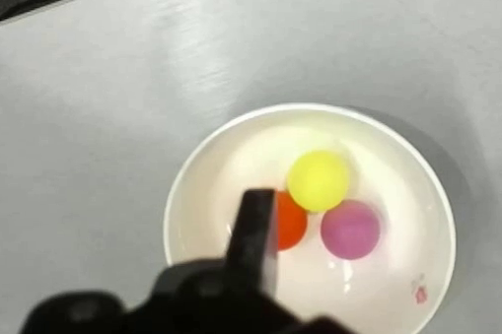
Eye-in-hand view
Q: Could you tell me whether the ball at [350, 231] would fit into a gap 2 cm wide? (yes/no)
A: no
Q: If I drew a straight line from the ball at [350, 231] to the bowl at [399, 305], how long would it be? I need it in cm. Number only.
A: 5.7
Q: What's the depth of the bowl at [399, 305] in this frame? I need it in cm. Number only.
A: 45.9
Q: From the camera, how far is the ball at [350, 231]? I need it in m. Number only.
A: 0.457
